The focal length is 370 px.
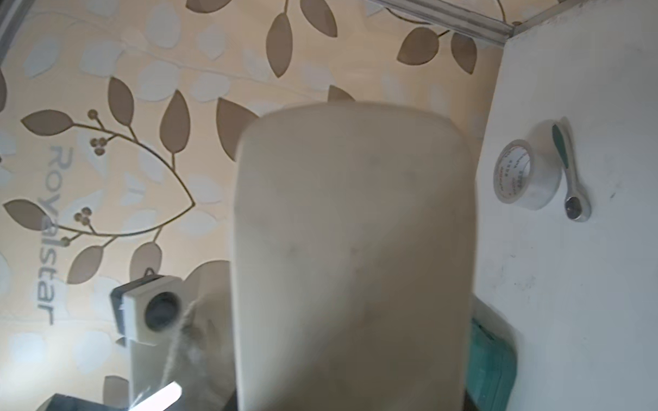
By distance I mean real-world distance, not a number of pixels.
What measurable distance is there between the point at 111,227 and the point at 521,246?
712 millimetres

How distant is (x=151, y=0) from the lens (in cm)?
65.2

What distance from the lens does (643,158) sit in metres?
0.39

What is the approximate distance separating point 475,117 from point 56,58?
0.81 m

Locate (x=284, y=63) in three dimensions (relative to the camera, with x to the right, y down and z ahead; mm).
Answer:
(-86, -260, 696)

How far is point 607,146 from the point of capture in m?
0.44

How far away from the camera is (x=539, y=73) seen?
58.0cm

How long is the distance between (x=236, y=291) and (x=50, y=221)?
787mm

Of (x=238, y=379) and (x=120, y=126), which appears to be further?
(x=120, y=126)

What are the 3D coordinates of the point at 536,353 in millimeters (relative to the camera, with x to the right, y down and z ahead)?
(281, 185, 504)

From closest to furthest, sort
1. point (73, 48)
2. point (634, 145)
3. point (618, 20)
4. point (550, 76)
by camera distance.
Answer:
point (634, 145) → point (618, 20) → point (550, 76) → point (73, 48)

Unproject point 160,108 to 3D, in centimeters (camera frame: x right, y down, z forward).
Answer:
(-31.5, -17.1, 67.7)

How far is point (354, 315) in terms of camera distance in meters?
0.06

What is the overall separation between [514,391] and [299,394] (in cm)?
58.0

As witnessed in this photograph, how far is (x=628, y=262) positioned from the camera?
395mm

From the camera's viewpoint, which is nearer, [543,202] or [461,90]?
[543,202]

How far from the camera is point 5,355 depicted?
2.288 ft

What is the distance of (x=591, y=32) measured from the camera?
1.594ft

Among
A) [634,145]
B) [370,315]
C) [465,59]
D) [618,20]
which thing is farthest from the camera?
[465,59]

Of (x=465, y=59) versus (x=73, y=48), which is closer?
(x=73, y=48)

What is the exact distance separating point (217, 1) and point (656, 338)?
777 mm

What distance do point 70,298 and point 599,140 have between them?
0.89m

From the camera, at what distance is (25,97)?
64.7 cm
